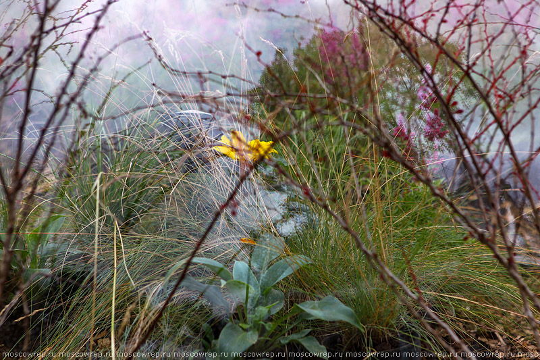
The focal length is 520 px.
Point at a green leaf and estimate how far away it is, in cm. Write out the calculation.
Pixel: (331, 311)
Opposite edges: (296, 304), (363, 326)
Apparent size = √((363 − 296)² + (326 − 304)²) = 71 px
Actual size ≈ 8.5 cm
Depth = focal length × actual size ÷ apparent size = 520 × 8.5 ÷ 71 = 62.3 cm
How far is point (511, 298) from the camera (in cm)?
81.6
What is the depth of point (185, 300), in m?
0.73
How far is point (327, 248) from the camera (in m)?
0.80
